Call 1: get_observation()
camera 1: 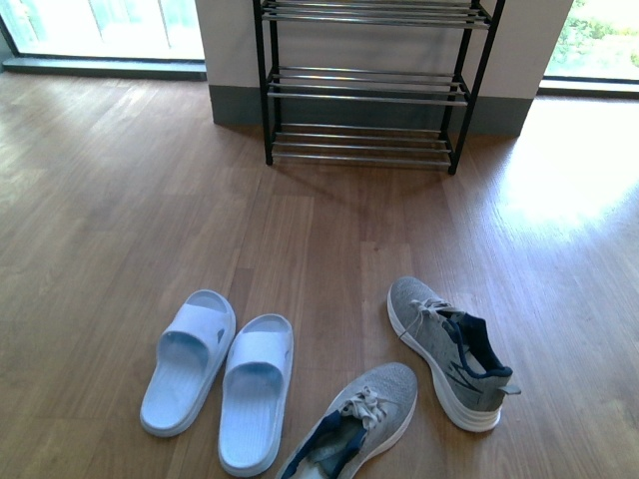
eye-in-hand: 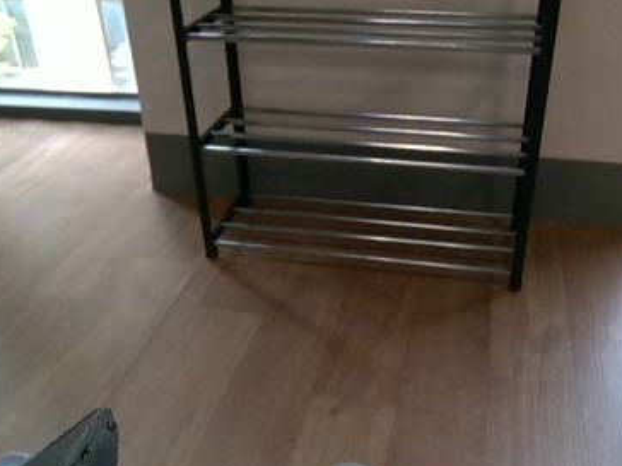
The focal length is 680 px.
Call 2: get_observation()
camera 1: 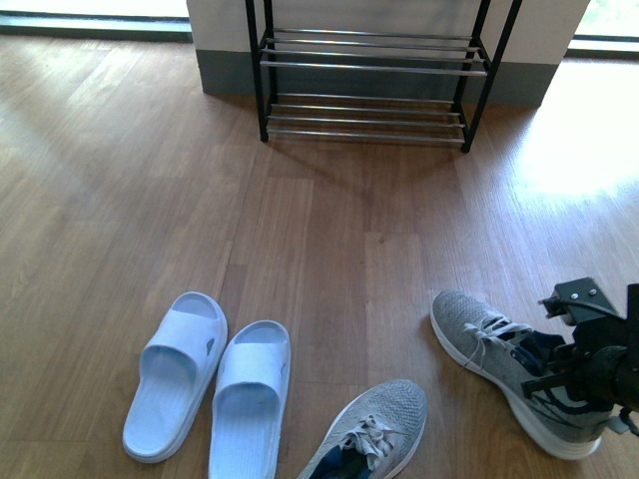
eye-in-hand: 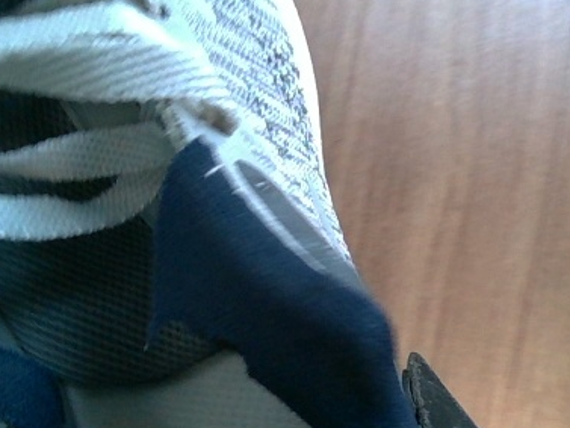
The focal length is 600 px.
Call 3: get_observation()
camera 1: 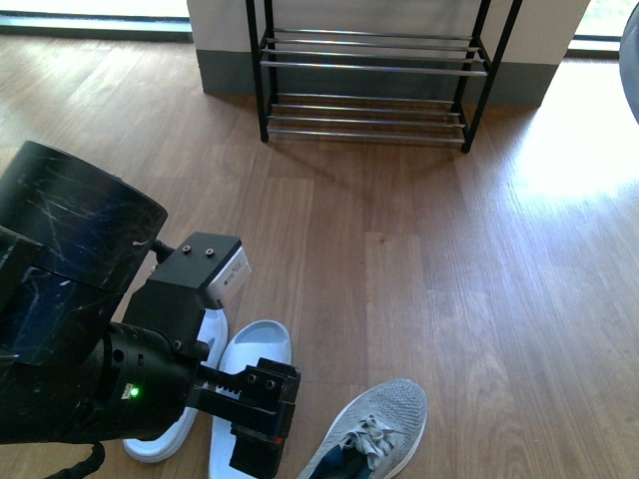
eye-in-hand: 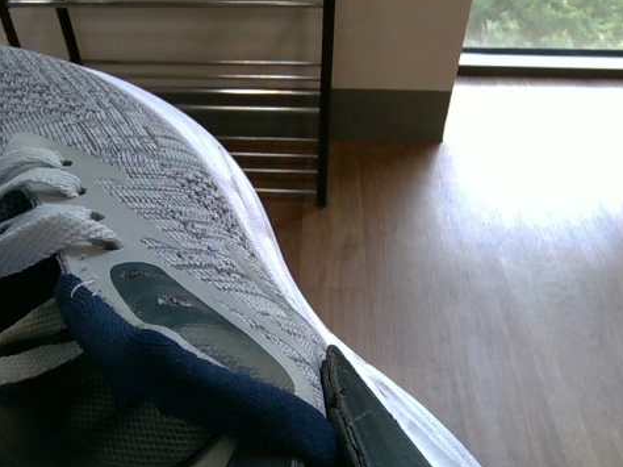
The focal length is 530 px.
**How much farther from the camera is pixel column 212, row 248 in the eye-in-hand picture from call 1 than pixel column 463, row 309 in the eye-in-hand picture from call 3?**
29.3 cm

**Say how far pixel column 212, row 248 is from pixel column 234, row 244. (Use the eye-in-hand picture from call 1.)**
3.6 cm

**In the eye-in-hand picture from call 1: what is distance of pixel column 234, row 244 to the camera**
110.1 cm

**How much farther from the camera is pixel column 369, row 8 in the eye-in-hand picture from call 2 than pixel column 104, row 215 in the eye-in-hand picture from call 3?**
7.1 cm

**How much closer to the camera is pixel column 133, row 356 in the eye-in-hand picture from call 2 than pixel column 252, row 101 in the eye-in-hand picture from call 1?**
109.4 cm

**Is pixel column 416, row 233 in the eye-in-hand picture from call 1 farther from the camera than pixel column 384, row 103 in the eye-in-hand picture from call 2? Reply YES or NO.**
YES

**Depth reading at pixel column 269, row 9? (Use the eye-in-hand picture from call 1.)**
112.2 cm

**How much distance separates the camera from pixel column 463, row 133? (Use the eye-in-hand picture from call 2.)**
19.7 cm

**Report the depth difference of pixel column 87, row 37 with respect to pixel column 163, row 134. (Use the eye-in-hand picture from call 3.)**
83.2 cm

